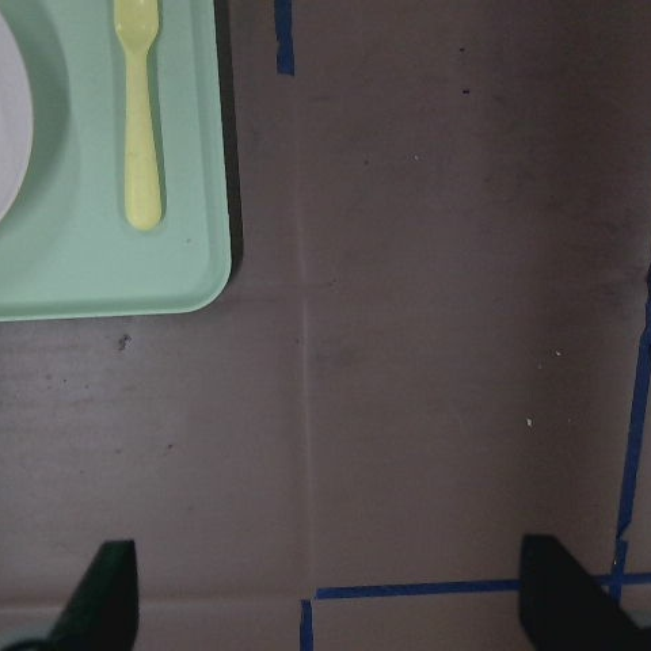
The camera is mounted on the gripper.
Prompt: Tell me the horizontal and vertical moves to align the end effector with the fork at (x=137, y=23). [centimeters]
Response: 9.5 cm to the left and 21.1 cm up, roughly.

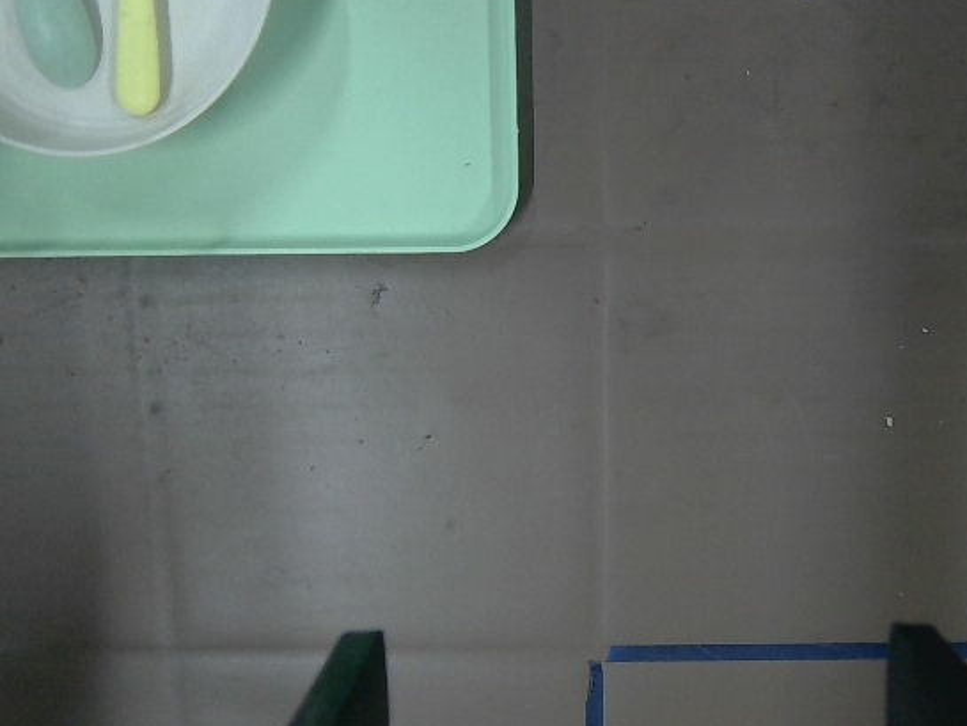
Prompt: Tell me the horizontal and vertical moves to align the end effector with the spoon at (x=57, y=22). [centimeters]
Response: 27.1 cm to the left and 19.6 cm up, roughly.

